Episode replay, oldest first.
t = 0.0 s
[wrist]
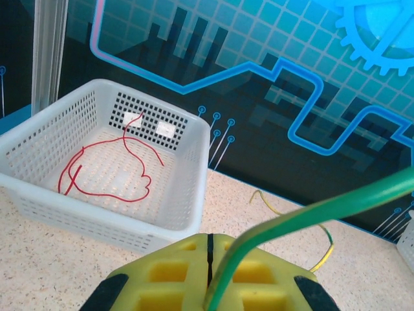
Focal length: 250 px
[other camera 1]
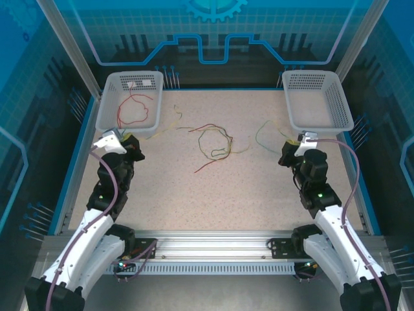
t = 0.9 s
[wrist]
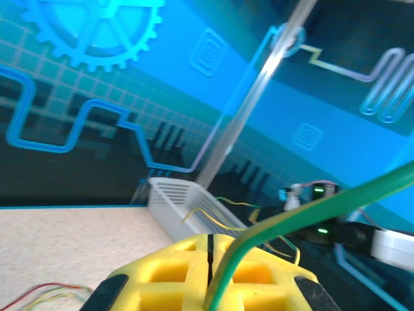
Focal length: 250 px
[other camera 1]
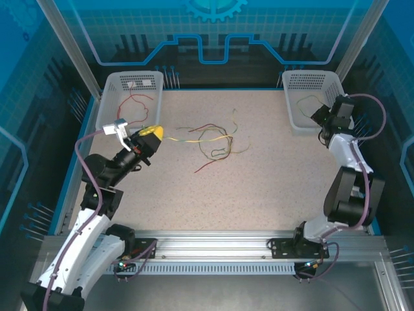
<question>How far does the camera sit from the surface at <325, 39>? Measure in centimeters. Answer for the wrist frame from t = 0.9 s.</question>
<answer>83.0</answer>
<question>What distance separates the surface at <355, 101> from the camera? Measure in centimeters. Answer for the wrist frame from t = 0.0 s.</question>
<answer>53.7</answer>
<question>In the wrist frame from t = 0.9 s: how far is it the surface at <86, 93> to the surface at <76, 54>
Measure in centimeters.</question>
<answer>8.6</answer>
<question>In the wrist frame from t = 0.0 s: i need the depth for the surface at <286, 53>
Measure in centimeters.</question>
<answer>50.0</answer>
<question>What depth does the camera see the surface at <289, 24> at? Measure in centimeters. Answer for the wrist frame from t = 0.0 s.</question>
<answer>47.4</answer>
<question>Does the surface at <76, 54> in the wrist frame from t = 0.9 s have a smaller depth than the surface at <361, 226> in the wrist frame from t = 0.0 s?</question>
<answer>Yep</answer>
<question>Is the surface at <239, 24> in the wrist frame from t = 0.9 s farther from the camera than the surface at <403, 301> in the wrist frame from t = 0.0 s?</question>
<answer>Yep</answer>
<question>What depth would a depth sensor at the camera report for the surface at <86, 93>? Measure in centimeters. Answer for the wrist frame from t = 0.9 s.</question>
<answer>56.5</answer>
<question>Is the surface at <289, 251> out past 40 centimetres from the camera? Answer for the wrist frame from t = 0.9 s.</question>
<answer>Yep</answer>
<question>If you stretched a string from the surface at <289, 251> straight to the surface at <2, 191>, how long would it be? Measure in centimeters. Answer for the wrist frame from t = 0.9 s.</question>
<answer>79.3</answer>
